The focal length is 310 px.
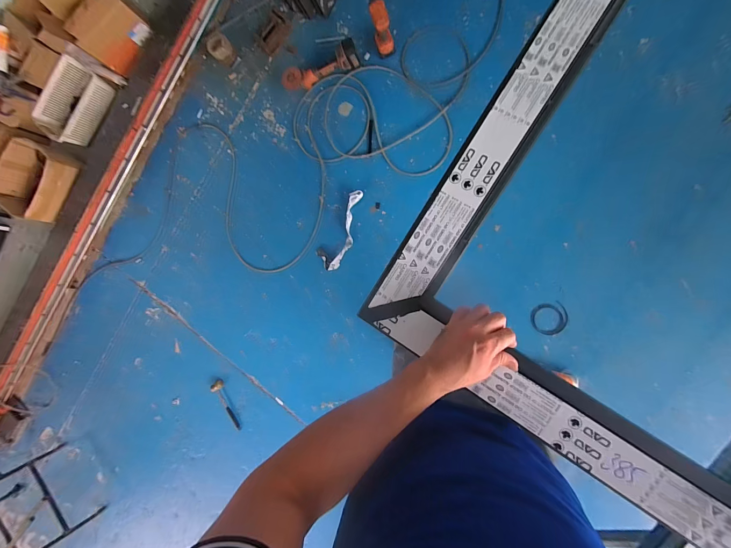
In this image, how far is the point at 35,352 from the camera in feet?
6.020

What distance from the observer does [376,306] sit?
1.672 ft

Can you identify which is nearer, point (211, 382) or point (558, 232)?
point (558, 232)

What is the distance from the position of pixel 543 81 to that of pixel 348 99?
1.185m

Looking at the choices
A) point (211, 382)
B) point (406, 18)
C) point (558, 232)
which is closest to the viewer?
point (558, 232)

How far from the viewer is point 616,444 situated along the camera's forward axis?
429 millimetres

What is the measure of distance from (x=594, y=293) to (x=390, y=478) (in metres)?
1.308

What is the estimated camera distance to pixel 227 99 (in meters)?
1.619

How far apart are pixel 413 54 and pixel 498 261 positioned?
3.290 ft

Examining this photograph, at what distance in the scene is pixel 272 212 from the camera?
156.8 cm

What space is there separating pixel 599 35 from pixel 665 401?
1451 mm

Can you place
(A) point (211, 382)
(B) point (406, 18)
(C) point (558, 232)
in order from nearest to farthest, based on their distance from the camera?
(C) point (558, 232)
(B) point (406, 18)
(A) point (211, 382)

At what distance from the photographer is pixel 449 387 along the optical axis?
16.67 inches

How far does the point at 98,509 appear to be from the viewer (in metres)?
1.778

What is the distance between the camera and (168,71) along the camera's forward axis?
1.589m

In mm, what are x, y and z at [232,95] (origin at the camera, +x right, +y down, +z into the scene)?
(-692, -927, 1614)

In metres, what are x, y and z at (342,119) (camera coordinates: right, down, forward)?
(-0.111, -0.733, 1.470)

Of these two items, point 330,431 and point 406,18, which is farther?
point 406,18

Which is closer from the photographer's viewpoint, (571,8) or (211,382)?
(571,8)

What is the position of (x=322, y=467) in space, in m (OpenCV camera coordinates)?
(-0.048, 0.218, 0.348)

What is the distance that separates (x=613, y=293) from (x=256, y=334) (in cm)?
161.4

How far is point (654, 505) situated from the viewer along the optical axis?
0.419 metres

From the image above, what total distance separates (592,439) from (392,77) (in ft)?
4.955
